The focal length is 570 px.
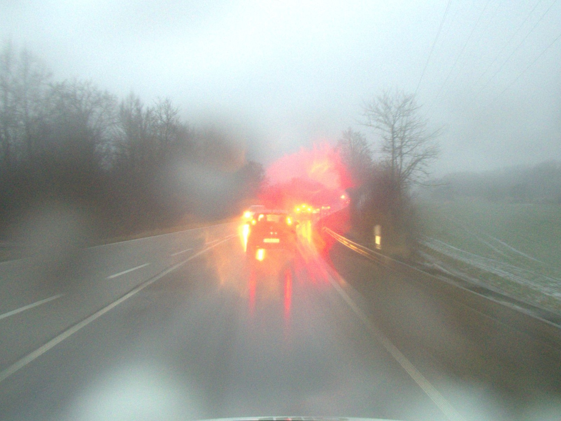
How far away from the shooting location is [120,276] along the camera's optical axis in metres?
12.2

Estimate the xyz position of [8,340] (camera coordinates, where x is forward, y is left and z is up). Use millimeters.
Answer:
(6323, 3053, -1392)

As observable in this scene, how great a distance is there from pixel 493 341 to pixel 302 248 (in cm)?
1048

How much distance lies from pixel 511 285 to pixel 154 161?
30938 millimetres

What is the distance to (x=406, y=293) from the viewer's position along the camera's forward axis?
34.9ft

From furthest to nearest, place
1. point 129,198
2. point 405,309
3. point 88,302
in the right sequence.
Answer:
point 129,198 → point 88,302 → point 405,309

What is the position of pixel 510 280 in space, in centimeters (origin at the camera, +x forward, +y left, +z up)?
(3222, -1302, -378)

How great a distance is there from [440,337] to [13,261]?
12721mm

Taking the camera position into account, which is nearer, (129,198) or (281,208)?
(281,208)

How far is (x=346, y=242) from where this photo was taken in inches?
526

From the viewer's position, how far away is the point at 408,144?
96.3 ft

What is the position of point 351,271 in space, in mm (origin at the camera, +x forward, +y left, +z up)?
(13424, -1689, -1379)

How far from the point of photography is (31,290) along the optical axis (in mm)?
10161

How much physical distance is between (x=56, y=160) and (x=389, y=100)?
687 inches

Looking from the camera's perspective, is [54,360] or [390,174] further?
[390,174]

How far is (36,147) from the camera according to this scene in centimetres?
3966

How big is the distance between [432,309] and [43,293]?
657 cm

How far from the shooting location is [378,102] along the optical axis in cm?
3048

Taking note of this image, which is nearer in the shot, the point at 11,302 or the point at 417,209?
the point at 11,302

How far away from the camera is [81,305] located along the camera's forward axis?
8667mm

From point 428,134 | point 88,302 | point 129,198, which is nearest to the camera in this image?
point 88,302

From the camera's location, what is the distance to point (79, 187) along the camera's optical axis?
32448 mm

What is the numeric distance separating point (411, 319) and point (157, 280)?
5.96 metres
